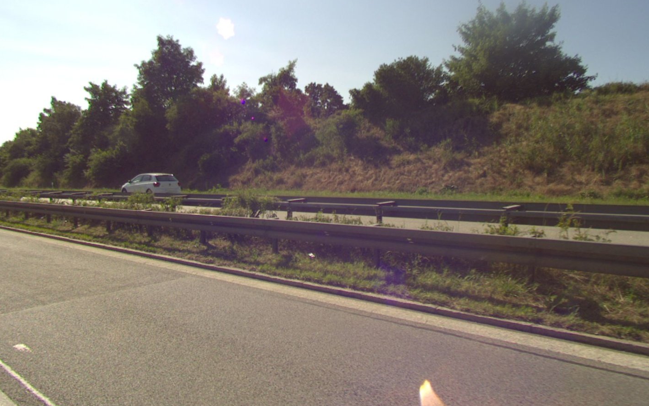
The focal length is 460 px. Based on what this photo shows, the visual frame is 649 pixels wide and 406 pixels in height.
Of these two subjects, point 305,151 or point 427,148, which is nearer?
point 427,148

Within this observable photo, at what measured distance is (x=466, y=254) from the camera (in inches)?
216

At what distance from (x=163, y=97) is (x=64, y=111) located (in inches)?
1072

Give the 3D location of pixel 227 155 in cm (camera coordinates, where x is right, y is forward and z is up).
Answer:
(-828, 3823, 394)

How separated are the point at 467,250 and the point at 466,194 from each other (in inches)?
753

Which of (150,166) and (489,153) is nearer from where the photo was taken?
(489,153)

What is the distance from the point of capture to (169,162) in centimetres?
4365

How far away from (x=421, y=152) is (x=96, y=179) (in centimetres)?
3577

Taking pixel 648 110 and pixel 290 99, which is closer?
pixel 648 110

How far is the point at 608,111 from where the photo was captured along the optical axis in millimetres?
24869

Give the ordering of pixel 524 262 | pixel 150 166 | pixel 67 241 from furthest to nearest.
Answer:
pixel 150 166, pixel 67 241, pixel 524 262

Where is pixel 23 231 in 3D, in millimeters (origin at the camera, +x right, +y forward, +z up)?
(-9021, 13078, -848)

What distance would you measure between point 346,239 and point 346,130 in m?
26.6

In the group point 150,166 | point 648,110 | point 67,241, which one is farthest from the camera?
point 150,166

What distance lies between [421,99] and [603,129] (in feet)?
37.6

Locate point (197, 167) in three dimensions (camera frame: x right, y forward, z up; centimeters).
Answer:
(-1152, 4050, 310)

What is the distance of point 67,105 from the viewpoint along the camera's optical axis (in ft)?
216

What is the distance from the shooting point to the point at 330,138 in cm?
3449

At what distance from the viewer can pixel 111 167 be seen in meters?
47.3

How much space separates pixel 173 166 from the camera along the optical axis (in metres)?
42.0

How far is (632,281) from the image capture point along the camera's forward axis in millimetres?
5268

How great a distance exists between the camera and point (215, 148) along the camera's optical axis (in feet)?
133

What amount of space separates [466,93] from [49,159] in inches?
2185
